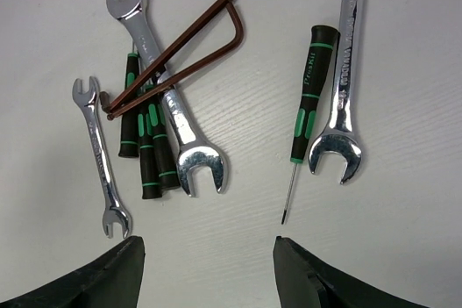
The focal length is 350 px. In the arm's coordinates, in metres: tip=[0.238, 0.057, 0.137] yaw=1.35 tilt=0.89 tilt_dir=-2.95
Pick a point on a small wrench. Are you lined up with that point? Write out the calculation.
Small wrench: at (337, 139)
Where the gripper would land if it went straight down: (286, 212)
Error right in the picture ~ 0.037 m
Error up in the picture ~ 0.054 m
Picture right, in the arm's axes = (cos(yaw), sin(yaw)) = (cos(1.35), sin(1.35)) = (0.219, 0.976)
Picture up, in the arm's axes = (-sin(yaw), cos(yaw)) = (-0.976, 0.219)
Move = error right * picture right + error up * picture up = 0.037 * (0.219, 0.976) + 0.054 * (-0.976, 0.219) = (-0.045, 0.048) m
New position = tip + move = (0.238, 0.057) + (-0.045, 0.048) = (0.193, 0.105) m
Length of the move = sqrt((-0.045)**2 + 0.048**2) = 0.066 m
Lined up (within 0.02 m)? 0.066 >= 0.02, so no
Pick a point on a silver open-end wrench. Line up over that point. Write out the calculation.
Silver open-end wrench: at (116, 212)
Where the gripper would land if it went straight down: (286, 212)
Error right in the picture ~ -0.167 m
Error up in the picture ~ -0.008 m
Picture right, in the arm's axes = (cos(yaw), sin(yaw)) = (cos(1.35), sin(1.35)) = (0.219, 0.976)
Picture up, in the arm's axes = (-sin(yaw), cos(yaw)) = (-0.976, 0.219)
Move = error right * picture right + error up * picture up = -0.167 * (0.219, 0.976) + (-0.008) * (-0.976, 0.219) = (-0.029, -0.165) m
New position = tip + move = (0.238, 0.057) + (-0.029, -0.165) = (0.209, -0.108) m
Length of the move = sqrt((-0.029)**2 + (-0.165)**2) = 0.168 m
Lined up already (within 0.02 m)? 0.168 >= 0.02, so no
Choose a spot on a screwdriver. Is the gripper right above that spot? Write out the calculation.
Screwdriver: at (324, 35)
Where the gripper would land if it went straight down: (286, 212)
Error right in the picture ~ 0.029 m
Error up in the picture ~ 0.125 m
Picture right, in the arm's axes = (cos(yaw), sin(yaw)) = (cos(1.35), sin(1.35)) = (0.219, 0.976)
Picture up, in the arm's axes = (-sin(yaw), cos(yaw)) = (-0.976, 0.219)
Move = error right * picture right + error up * picture up = 0.029 * (0.219, 0.976) + 0.125 * (-0.976, 0.219) = (-0.116, 0.056) m
New position = tip + move = (0.238, 0.057) + (-0.116, 0.056) = (0.122, 0.113) m
Length of the move = sqrt((-0.116)**2 + 0.056**2) = 0.129 m
Lined up (within 0.02 m)? 0.129 >= 0.02, so no
